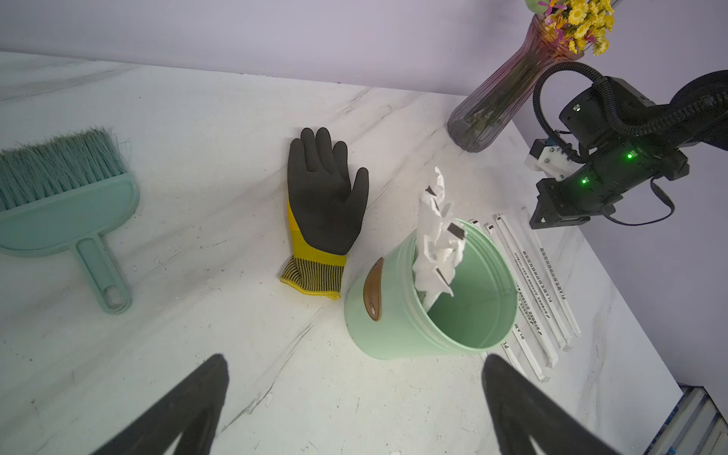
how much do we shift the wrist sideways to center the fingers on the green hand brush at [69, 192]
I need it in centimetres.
Around 29.1 cm to the left.
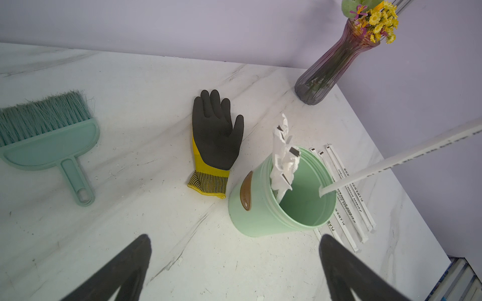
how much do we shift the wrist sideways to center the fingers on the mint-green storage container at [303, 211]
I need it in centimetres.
Around 10.0 cm to the right.
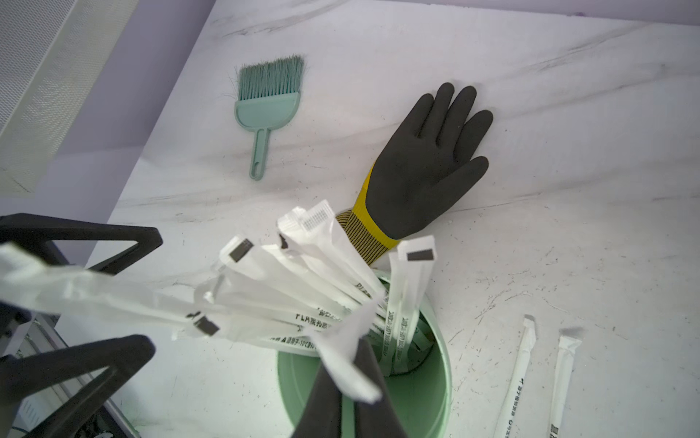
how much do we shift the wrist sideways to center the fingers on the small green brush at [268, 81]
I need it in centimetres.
Around 13.2 cm to the left.
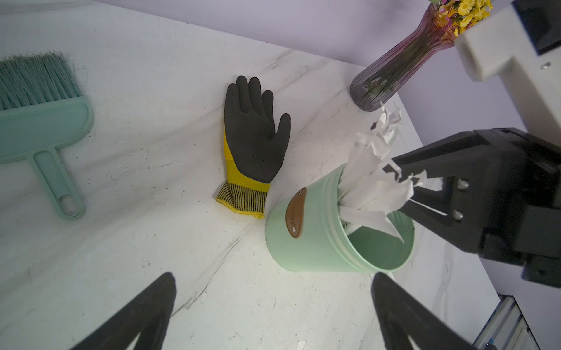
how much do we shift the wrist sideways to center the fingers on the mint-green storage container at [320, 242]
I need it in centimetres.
Around 4.2 cm to the right.
